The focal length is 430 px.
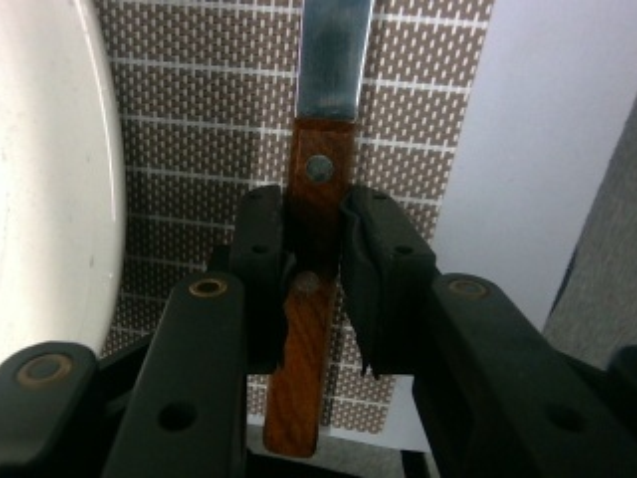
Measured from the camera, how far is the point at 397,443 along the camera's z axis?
0.464 ft

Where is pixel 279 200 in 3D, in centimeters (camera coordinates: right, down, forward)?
(-0.8, -0.8, 9.2)

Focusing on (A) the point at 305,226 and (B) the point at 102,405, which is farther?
(A) the point at 305,226

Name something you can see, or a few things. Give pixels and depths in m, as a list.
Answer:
- blade (335,52): 0.092 m

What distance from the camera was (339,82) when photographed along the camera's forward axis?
3.69 inches

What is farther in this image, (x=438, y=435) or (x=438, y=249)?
(x=438, y=249)

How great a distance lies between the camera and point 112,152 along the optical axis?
0.07 metres

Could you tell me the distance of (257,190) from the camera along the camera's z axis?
10.1cm

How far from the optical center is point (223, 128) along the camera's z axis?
10.0 centimetres

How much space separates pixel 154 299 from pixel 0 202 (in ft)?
0.15

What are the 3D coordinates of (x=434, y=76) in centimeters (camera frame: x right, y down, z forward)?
(2.4, -3.5, 9.4)

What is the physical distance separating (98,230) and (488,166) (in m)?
0.08

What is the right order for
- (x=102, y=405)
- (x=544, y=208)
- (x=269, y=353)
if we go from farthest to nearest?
(x=544, y=208), (x=269, y=353), (x=102, y=405)

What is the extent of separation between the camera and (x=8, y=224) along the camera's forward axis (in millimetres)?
94

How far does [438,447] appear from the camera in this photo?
7.4cm

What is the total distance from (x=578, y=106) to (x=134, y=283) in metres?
0.12

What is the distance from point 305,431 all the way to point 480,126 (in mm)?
88

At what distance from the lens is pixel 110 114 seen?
6.8 cm
